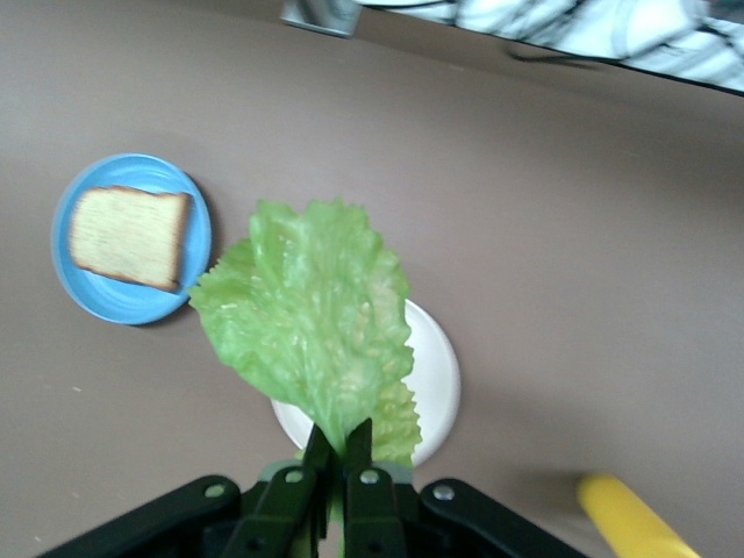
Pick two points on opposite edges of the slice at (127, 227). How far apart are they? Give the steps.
Actual span ≈ 10.6 cm
Edges: (121, 279), (133, 188)
Apparent span = √((133 − 121)² + (279 − 188)²) = 92 px
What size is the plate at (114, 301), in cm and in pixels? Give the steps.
Actual span ≈ 19.6 cm
Edges: (131, 154), (131, 323)
Apparent span = 323 − 154 = 169 px
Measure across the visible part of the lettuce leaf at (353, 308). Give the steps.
Actual span ≈ 6.7 cm
Edges: (282, 400), (395, 255)
Apparent span = √((395 − 282)² + (400 − 255)²) = 184 px
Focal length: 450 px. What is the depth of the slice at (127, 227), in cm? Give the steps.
Depth = focal length × actual span ÷ apparent span = 450 × 10.6 ÷ 92 = 51.8 cm
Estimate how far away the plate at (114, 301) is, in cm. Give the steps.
Depth = focal length × actual span ÷ apparent span = 450 × 19.6 ÷ 169 = 52.2 cm
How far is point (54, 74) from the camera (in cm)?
56.8
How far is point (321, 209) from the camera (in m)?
0.167
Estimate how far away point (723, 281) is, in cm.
44.6
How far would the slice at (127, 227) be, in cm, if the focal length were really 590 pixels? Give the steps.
Depth = focal length × actual span ÷ apparent span = 590 × 10.6 ÷ 92 = 68.0 cm
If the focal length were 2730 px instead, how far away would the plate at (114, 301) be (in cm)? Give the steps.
Depth = focal length × actual span ÷ apparent span = 2730 × 19.6 ÷ 169 = 316.6 cm
